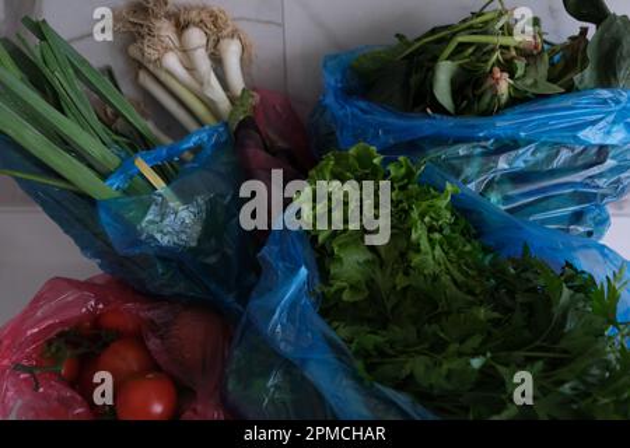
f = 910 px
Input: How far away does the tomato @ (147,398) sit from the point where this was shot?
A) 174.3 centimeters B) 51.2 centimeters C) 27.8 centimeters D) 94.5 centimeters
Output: D) 94.5 centimeters
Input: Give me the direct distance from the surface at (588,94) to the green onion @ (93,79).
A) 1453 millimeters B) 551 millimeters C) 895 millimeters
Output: B) 551 millimeters
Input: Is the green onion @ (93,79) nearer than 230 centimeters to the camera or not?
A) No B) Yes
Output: B) Yes
